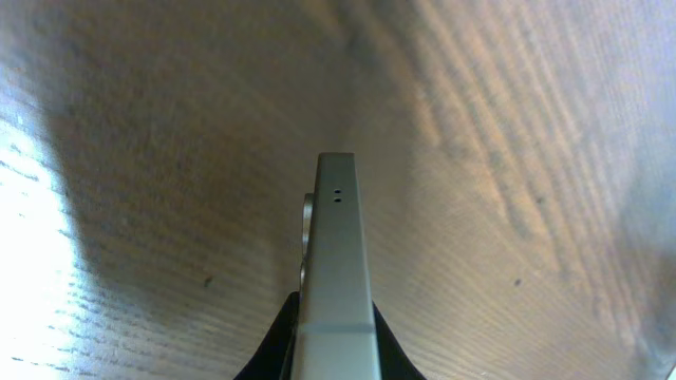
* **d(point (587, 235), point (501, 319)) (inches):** 4
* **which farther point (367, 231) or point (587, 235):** point (587, 235)
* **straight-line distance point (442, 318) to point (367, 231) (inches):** 3
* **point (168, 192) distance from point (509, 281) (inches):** 8
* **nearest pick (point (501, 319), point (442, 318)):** point (442, 318)
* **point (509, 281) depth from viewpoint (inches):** 8
